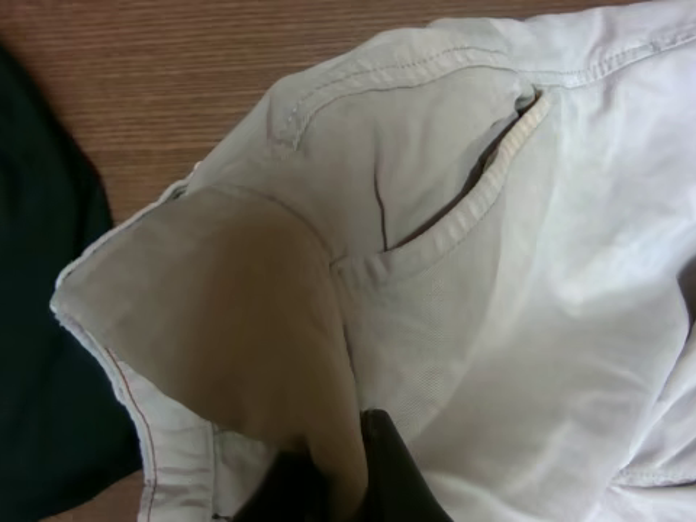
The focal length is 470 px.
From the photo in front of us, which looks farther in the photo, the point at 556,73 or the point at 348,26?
the point at 348,26

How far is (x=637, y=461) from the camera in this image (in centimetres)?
21.1

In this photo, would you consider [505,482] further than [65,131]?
No

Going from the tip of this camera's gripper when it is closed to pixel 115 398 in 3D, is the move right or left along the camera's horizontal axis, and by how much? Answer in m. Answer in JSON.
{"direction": "left", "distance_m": 0.129}

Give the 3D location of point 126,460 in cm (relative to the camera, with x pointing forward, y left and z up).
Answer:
(26.2, 12.4, -11.2)

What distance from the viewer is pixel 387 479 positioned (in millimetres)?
64

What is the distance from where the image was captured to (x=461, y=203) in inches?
8.98

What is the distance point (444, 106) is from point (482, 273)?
84 mm

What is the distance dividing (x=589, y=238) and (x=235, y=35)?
8.53 inches

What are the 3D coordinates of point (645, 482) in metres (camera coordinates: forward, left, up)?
(0.211, -0.136, -0.101)

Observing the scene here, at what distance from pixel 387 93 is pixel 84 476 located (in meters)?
0.265

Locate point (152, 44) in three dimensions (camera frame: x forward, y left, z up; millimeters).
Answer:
(262, 108, 121)

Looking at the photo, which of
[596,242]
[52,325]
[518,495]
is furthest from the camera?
[52,325]

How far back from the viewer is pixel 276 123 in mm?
226

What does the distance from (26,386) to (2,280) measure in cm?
5.8

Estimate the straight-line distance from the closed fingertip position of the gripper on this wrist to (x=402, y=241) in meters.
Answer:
0.144

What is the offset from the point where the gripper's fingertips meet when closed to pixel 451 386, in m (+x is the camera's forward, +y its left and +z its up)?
(0.131, -0.050, -0.026)

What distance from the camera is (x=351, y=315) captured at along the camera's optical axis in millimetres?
223

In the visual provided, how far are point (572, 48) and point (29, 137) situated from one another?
11.21 inches

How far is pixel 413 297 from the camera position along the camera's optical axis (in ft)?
0.741

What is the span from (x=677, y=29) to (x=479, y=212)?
0.463 feet

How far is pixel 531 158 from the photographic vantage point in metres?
0.233

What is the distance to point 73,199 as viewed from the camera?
0.826 feet

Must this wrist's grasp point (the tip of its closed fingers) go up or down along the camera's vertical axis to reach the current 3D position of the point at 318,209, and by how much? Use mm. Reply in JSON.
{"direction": "up", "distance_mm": 59}

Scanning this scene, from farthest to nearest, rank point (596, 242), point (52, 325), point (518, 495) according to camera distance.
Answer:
point (52, 325) → point (596, 242) → point (518, 495)

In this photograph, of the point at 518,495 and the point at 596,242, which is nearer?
the point at 518,495

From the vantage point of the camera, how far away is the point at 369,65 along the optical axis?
231 mm
